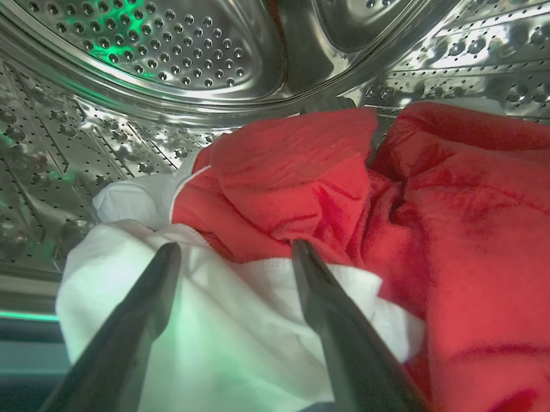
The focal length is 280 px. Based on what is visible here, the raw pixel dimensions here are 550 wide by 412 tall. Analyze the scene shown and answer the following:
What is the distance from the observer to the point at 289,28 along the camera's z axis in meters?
0.306

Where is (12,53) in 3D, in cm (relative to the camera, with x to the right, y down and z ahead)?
(-25.7, -15.3, 24.5)

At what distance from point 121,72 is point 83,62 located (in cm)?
3.9

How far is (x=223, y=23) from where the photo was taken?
0.959 feet

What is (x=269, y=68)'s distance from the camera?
13.32 inches

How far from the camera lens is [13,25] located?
24.5cm

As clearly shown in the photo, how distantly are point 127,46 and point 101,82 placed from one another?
0.049 m

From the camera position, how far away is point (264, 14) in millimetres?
293

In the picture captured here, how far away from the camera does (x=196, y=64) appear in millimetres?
321

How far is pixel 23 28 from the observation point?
0.250 meters

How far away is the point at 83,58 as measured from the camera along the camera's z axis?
0.285 meters

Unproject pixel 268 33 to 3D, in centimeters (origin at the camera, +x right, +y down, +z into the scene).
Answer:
(-0.7, -18.8, 30.9)
